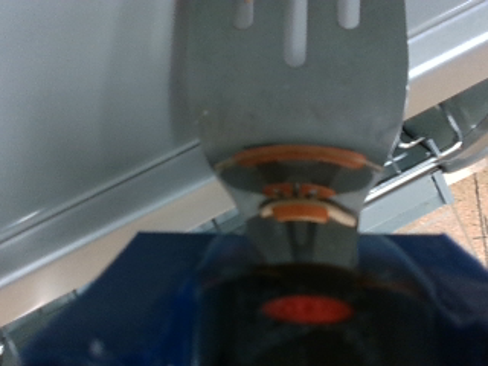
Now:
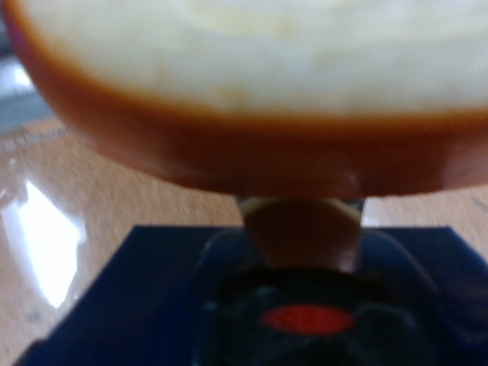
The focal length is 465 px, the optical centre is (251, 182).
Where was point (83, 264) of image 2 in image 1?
out of view
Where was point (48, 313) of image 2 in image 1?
out of view
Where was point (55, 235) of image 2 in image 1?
out of view
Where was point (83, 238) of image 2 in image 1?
out of view
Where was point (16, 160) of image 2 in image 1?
out of view
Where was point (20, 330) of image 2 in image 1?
out of view
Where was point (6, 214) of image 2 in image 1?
out of view
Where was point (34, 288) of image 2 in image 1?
out of view
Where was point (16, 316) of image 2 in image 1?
out of view
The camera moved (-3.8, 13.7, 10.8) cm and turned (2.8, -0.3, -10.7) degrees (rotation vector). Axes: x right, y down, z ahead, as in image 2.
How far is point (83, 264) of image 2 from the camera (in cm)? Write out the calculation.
Same point in image 1: out of view, so can't triangulate
Depth ≈ 22.0 cm
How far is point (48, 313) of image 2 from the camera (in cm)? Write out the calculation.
Same point in image 1: out of view, so can't triangulate
Depth ≈ 21.6 cm
